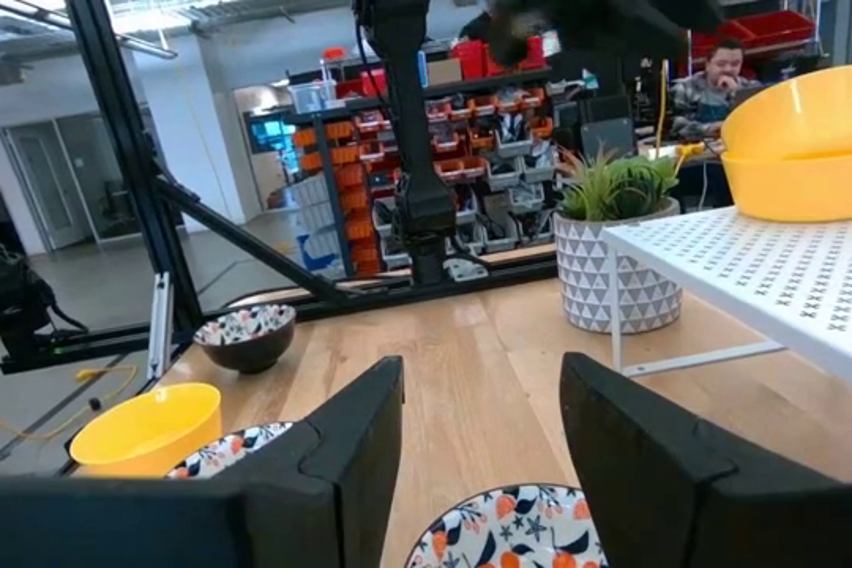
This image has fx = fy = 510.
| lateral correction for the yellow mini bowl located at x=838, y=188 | right |
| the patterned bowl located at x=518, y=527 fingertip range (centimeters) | 19.4 |
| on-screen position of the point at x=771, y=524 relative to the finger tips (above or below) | below |
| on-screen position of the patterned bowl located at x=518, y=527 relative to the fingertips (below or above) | below |
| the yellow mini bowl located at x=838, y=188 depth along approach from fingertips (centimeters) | 24.4 |
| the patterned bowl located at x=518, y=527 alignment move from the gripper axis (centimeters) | 3.5 right, 15.5 down |
